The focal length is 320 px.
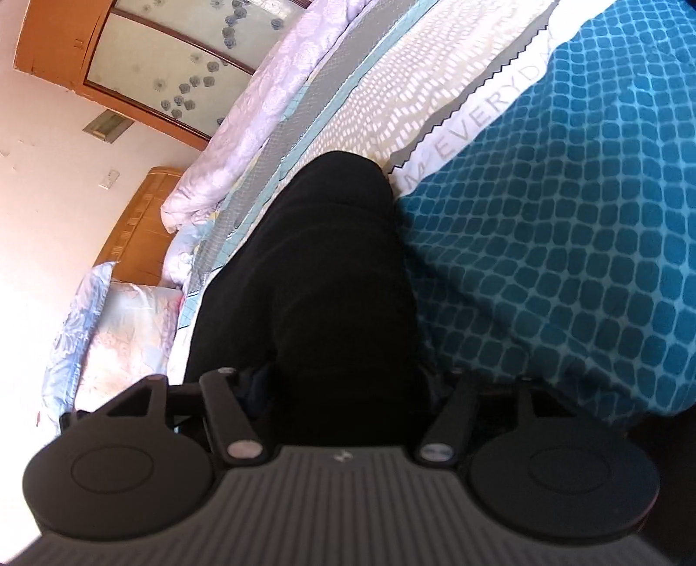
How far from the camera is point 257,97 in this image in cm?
113.6

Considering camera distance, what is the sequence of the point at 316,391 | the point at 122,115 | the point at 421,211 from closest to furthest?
the point at 316,391 → the point at 421,211 → the point at 122,115

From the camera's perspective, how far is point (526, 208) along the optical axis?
135mm

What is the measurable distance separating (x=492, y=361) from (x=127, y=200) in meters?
2.151

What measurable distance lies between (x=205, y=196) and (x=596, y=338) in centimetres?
147.4

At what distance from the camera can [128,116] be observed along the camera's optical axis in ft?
6.493

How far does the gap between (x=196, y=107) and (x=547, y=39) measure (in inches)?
103.02

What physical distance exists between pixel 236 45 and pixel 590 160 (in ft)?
8.061

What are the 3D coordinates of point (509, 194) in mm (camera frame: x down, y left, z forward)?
(-44, -87, 148)

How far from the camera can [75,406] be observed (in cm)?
68.1

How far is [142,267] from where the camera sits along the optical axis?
4.639 ft

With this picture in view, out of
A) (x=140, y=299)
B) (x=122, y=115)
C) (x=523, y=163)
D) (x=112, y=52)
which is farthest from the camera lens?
(x=122, y=115)

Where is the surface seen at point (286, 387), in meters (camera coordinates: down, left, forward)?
(0.036, 0.018, 0.105)

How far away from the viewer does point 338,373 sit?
0.104 m

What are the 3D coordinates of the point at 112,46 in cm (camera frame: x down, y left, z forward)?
(-177.1, 172.3, 150.5)

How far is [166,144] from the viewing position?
2.136 metres

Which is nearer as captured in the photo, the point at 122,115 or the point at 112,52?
the point at 112,52

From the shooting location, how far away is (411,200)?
21.5cm

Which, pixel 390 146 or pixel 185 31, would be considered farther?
pixel 185 31

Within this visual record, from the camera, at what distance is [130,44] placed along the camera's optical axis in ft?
5.059

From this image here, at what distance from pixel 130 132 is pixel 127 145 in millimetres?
185

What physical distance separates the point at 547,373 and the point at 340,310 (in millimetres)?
77

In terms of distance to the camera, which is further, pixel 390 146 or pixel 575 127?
pixel 390 146
